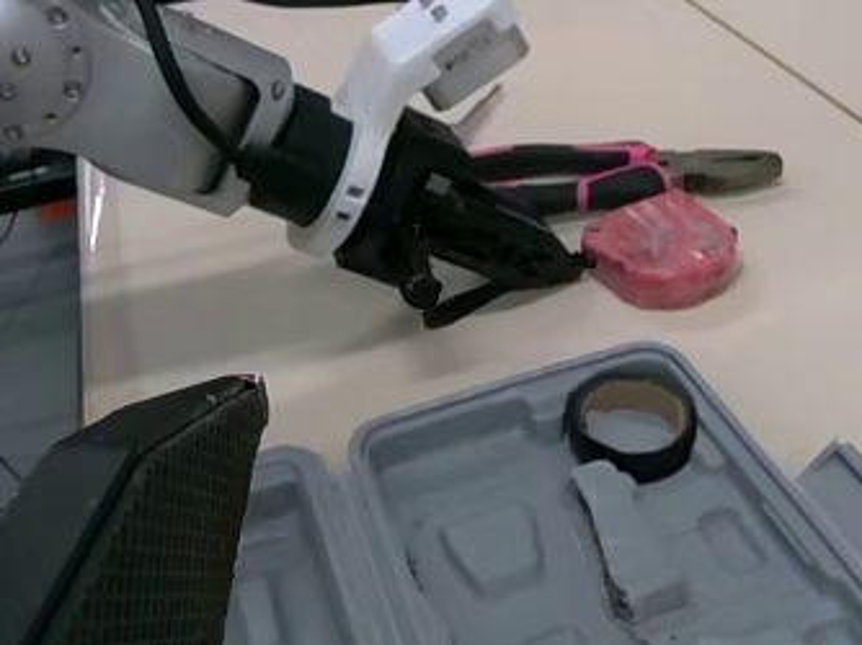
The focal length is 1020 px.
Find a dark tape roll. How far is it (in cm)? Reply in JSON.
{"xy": [620, 388], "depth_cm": 34.5}
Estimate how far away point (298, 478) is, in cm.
31.4
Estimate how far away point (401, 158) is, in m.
0.357
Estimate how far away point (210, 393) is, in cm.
9.4
